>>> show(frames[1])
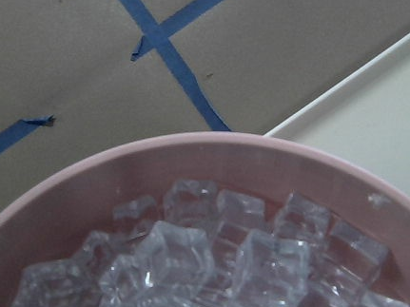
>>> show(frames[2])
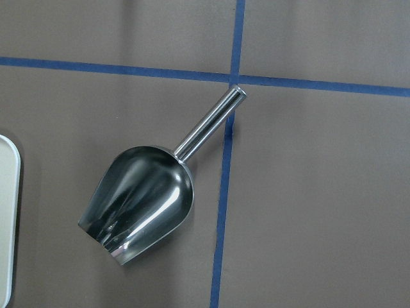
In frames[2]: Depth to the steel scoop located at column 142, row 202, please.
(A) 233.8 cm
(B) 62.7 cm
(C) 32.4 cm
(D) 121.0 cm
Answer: (C) 32.4 cm
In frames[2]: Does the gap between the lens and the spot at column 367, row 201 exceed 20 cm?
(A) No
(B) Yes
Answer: (B) Yes
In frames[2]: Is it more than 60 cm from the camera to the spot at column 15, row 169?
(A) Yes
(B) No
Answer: (B) No
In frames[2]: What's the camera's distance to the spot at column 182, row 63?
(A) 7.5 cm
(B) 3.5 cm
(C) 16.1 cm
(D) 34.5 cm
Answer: (D) 34.5 cm
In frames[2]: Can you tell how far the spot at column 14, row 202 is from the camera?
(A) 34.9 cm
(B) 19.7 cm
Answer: (A) 34.9 cm
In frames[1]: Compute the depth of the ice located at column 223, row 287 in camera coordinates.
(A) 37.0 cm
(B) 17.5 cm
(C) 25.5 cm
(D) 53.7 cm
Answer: (B) 17.5 cm
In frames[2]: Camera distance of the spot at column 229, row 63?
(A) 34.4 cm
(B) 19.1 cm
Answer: (A) 34.4 cm
